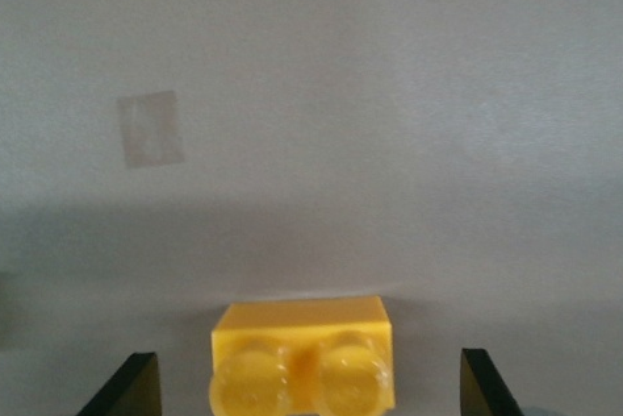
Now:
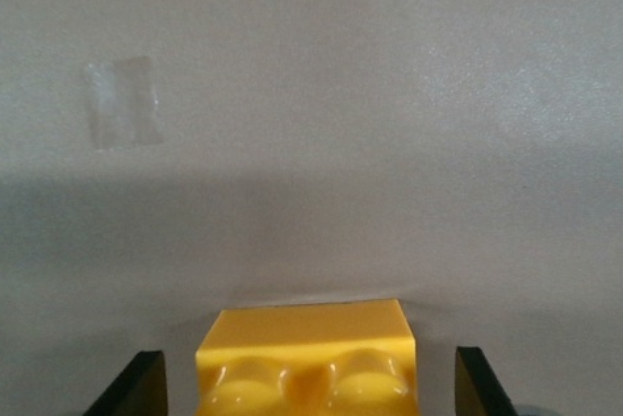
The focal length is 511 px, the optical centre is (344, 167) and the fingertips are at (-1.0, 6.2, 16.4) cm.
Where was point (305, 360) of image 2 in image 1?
[300, 339]
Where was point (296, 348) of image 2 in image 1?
[293, 330]
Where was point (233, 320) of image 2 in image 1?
[241, 309]
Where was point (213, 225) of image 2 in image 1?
[225, 232]
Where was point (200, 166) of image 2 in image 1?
[215, 182]
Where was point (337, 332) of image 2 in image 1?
[327, 318]
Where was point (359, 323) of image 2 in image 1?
[345, 312]
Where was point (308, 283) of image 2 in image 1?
[304, 282]
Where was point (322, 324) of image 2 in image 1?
[315, 313]
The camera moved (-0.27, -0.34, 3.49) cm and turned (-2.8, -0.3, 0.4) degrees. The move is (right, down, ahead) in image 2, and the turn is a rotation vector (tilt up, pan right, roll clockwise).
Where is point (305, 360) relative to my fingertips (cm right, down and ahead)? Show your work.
Same point in image 1: (300, 339)
Lens distortion: small
Without the rotation = (300, 339) rotated by (2.8, 0.3, -0.4) degrees = (304, 312)
Disparity in y = 312 − 360 = -48 px
Pixels from centre = 312 − 167 = 145 px
Depth = (focal length × move down − pixels from centre × move ahead) ÷ disparity = (511 × (-0.34) − 145 × 3.49) ÷ (-48) = (-173.74 − 506.05) ÷ (-48) = -679.79 ÷ (-48) = 14.2 cm
Right of the camera = (x − centre x) × depth ÷ focal length = (305 − 344) × 14.2 ÷ 511 = -1.1 cm
Down from the camera = (y − centre y) × depth ÷ focal length = (360 − 167) × 14.2 ÷ 511 = 5.4 cm
From the fingertips = (right, down, depth) − fingertips = (-1.1, 5.4, 14.2) − (-1.0, 6.2, 16.4) = (-0.1, -0.8, -2.2) cm
If I closed now, would that point be between the fingertips? maybe
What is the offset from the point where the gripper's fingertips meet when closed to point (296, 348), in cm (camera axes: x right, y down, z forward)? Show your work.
Same point in image 1: (293, 330)
Lens distortion: small
Without the rotation = (293, 330) rotated by (2.8, 0.3, -0.4) degrees = (297, 303)
Disparity in y = 303 − 348 = -45 px
Pixels from centre = 303 − 167 = 136 px
Depth = (focal length × move down − pixels from centre × move ahead) ÷ disparity = (511 × (-0.34) − 136 × 3.49) ÷ (-45) = (-173.74 − 474.64) ÷ (-45) = -648.38 ÷ (-45) = 14.4 cm
Right of the camera = (x − centre x) × depth ÷ focal length = (296 − 344) × 14.4 ÷ 511 = -1.4 cm
Down from the camera = (y − centre y) × depth ÷ focal length = (348 − 167) × 14.4 ÷ 511 = 5.1 cm
From the fingertips = (right, down, depth) − fingertips = (-1.4, 5.1, 14.4) − (-1.0, 6.2, 16.4) = (-0.4, -1.1, -2.0) cm
If I closed now, would that point be between the fingertips? maybe
